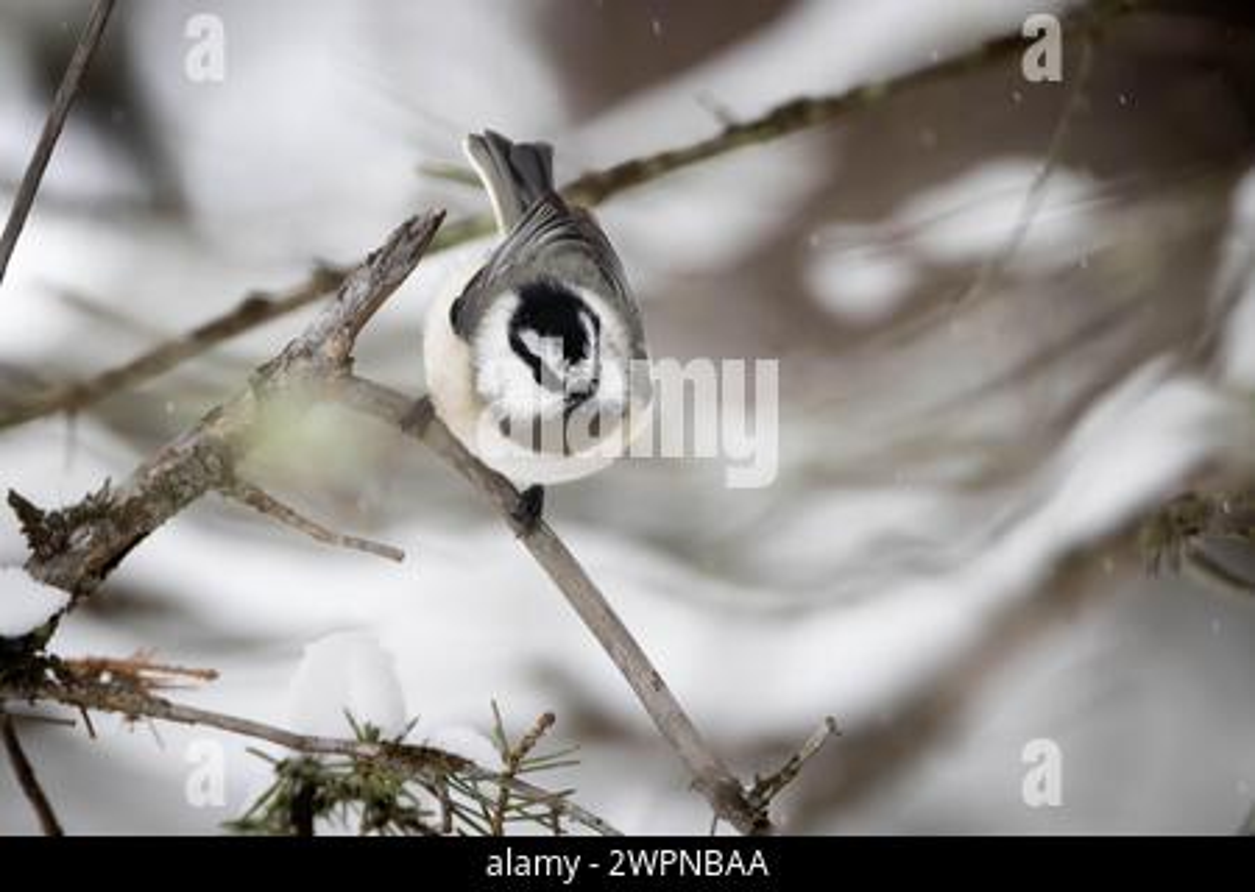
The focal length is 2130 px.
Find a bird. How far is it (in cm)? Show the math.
Position in the image: (539, 335)
Endpoints: (522, 143), (539, 519)
Size in the image = sqrt((539 - 522)**2 + (519 - 143)**2) = 376 px
Actual size ~ 10.5 cm
Depth = focal length * actual size / size in the image = 2130 * 10.5 / 376 = 59.5 cm
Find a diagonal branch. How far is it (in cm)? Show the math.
Position in the image: (578, 595)
Endpoints: (355, 377), (768, 829)
Size in the image = sqrt((768 - 355)**2 + (829 - 377)**2) = 612 px
Actual size ~ 14.9 cm
Depth = focal length * actual size / size in the image = 2130 * 14.9 / 612 = 51.9 cm
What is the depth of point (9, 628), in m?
0.487
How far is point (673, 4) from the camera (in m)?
0.746
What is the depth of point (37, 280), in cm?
70.5
